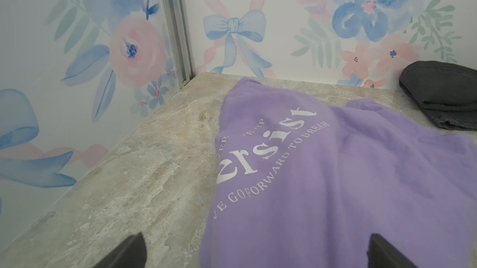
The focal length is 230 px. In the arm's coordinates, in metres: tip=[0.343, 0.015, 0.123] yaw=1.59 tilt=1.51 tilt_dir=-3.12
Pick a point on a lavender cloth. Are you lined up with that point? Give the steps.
Lavender cloth: at (274, 224)
Spot straight below the gripper: below the image
Error right in the image ≈ 0.015 m
Error up in the image ≈ 0.056 m
Image right, in the arm's axes = (cos(yaw), sin(yaw)) = (cos(1.59), sin(1.59)) = (-0.019, 1.000)
Image up, in the arm's axes = (-sin(yaw), cos(yaw)) = (-1.000, -0.019)
Move = error right × image right + error up × image up = 0.015 × (-0.019, 1.000) + 0.056 × (-1.000, -0.019) = (-0.056, 0.014) m
New position = tip + move = (0.343, 0.015) + (-0.056, 0.014) = (0.287, 0.029) m
Length of the move = √((-0.056)² + 0.014²) = 0.058 m
Lined up (within 0.02 m)? 0.058 ≥ 0.02, so no
